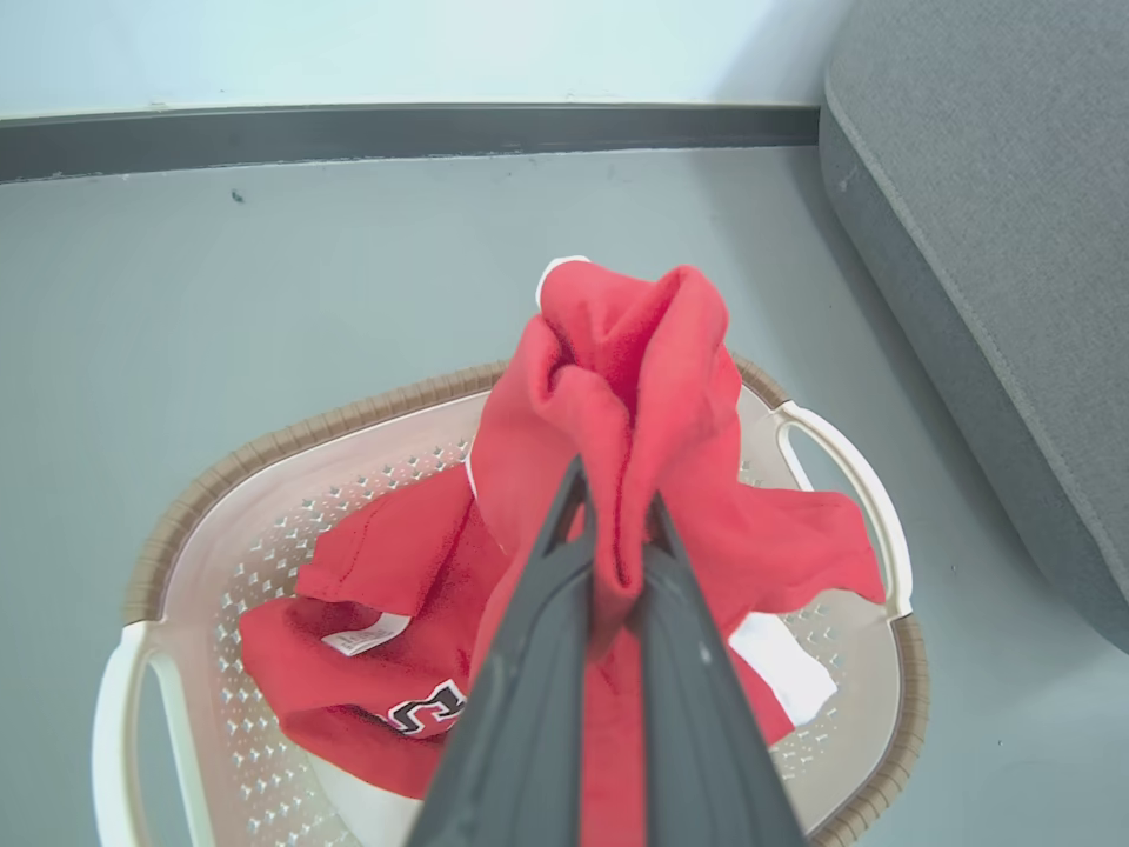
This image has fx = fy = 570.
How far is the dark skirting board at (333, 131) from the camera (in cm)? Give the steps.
Physical size ≈ 4.7 cm
Endpoints: (332, 104), (335, 161)
Size in pixels = √((335 - 332)² + (161 - 104)²) = 57 px
Depth = focal length · physical size / size in pixels = 570 · 4.7 / 57 = 47.0 cm
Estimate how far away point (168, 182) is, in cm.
41.3
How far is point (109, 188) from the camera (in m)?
0.399
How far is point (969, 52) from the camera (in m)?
0.366
